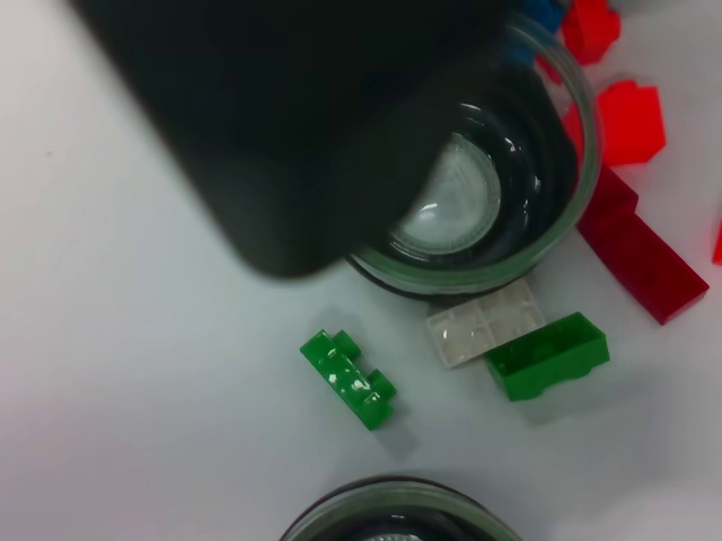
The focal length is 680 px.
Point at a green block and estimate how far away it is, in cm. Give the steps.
Position in the image: (562, 349)
Edges: (497, 380), (603, 334)
Size in the image = sqrt((603 - 497)^2 + (380 - 334)^2) = 116 px
True size: about 3.3 cm
Distance = focal length * true size / size in the image = 680 * 3.3 / 116 = 19.3 cm
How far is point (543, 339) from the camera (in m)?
0.205
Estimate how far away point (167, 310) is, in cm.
21.6
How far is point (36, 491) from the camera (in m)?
0.208
